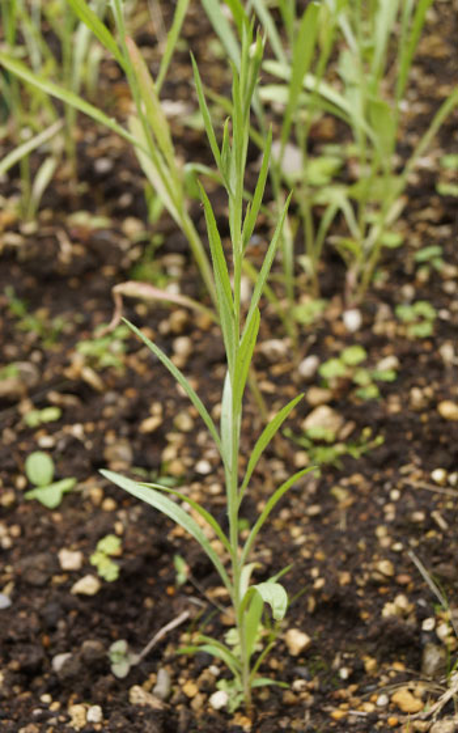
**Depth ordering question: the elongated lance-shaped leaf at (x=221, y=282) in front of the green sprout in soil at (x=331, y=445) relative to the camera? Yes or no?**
yes

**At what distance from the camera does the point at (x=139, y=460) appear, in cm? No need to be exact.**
About 59 cm from the camera.

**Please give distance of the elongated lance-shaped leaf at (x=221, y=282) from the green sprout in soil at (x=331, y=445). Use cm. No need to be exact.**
Looks like 20 cm.

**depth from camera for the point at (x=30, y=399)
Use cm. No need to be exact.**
That's 63 cm.

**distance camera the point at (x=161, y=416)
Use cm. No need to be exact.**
It's about 62 cm away.

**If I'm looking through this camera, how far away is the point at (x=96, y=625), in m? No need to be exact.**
It's about 0.53 m away.

